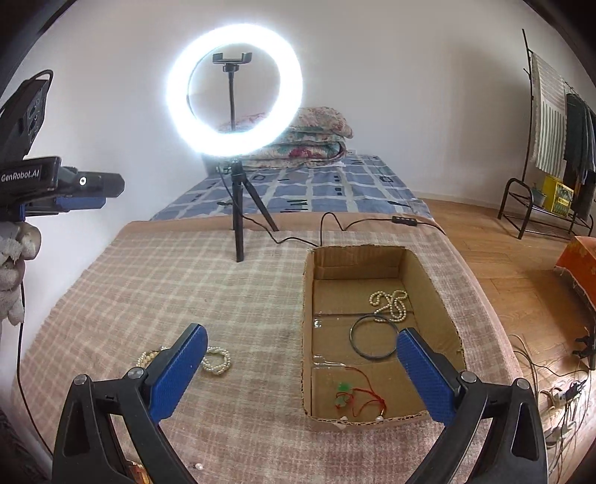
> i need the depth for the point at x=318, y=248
358 millimetres
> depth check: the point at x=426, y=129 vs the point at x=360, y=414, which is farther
the point at x=426, y=129
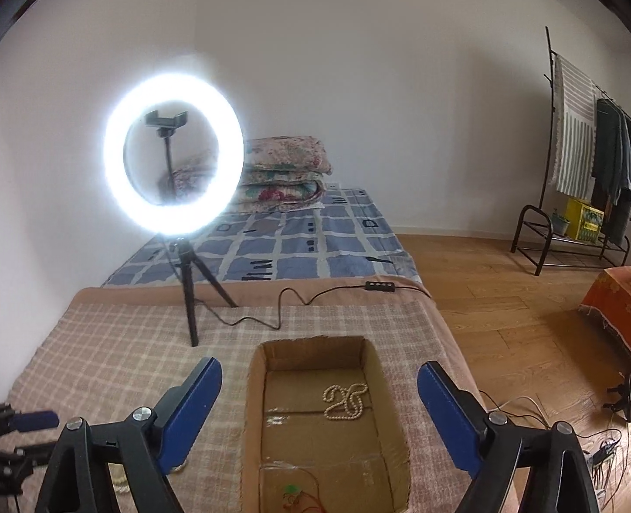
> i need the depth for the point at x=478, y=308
1031 millimetres
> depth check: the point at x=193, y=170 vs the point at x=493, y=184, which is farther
the point at x=493, y=184
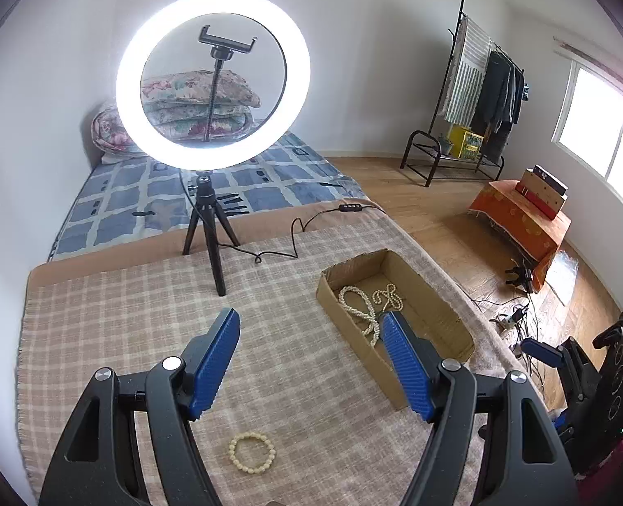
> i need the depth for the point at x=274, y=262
503 millimetres
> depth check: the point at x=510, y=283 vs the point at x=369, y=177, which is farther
the point at x=369, y=177
